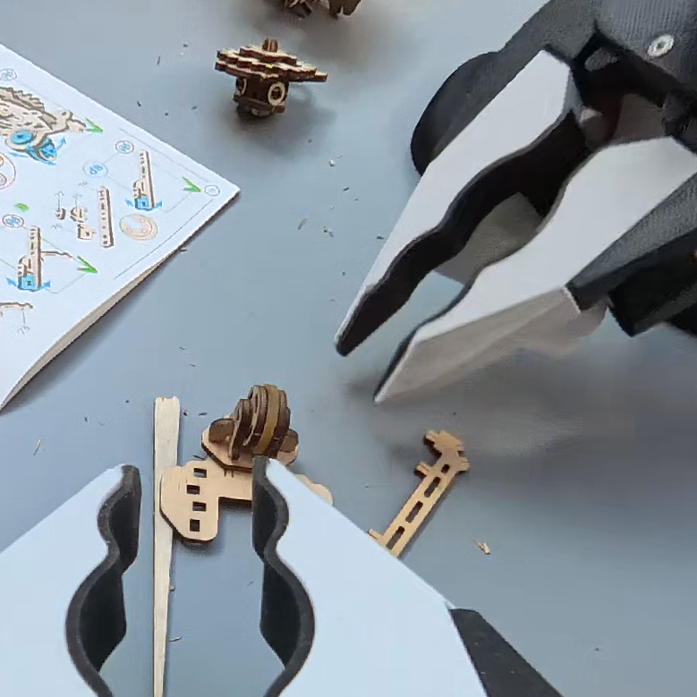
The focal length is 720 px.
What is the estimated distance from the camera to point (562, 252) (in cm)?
23.0

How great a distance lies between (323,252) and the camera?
32.2cm

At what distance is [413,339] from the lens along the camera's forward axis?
0.242 m

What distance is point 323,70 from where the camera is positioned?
1.345 feet

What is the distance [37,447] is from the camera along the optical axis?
0.712ft

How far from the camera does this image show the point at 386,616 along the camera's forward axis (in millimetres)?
91

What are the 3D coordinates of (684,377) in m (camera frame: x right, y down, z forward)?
(0.136, 0.018, 0.345)

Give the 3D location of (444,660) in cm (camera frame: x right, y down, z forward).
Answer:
(1.1, 3.7, 8.4)

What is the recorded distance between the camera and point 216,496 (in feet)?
0.725

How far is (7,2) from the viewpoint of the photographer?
36.4 cm

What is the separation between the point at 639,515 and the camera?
0.284 meters
